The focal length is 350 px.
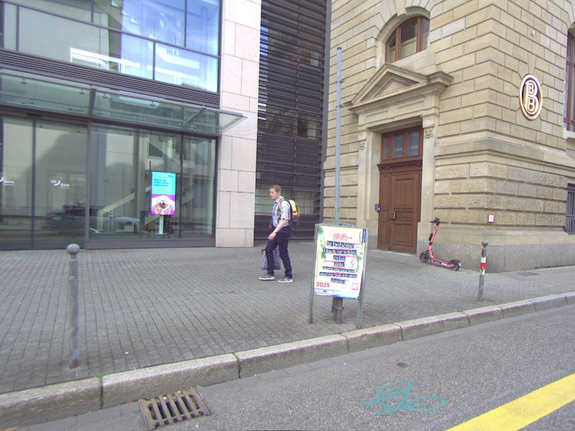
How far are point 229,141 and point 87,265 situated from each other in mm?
5598

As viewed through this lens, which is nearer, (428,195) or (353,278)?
(353,278)

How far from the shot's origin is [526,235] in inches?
399

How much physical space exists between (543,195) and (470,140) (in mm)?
3586

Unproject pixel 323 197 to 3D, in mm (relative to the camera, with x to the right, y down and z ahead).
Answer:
(1426, -696, 13901)

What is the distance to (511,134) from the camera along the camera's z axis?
9.97m

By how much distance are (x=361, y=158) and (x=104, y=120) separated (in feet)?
26.3

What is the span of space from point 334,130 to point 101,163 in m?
24.1

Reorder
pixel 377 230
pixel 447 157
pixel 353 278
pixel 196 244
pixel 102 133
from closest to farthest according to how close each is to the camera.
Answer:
pixel 353 278 → pixel 447 157 → pixel 196 244 → pixel 377 230 → pixel 102 133

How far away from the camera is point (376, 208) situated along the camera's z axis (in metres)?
12.5

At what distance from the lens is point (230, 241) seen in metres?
11.2

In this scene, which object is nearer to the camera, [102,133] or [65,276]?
[65,276]

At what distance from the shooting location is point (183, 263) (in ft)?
25.1

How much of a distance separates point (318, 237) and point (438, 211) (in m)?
6.78

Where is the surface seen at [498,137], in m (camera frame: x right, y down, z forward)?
(5.51, -1.96, 9.34)

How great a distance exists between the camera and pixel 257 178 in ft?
42.1

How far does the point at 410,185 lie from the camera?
1139 centimetres

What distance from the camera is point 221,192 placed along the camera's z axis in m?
10.9

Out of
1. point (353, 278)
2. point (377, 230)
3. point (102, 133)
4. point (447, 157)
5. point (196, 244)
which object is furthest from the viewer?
point (102, 133)

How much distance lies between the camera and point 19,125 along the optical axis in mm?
22676

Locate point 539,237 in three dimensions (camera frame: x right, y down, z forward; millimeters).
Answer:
(7447, 632, 10589)

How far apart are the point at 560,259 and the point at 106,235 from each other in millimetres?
13682

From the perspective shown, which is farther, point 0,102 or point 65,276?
point 0,102
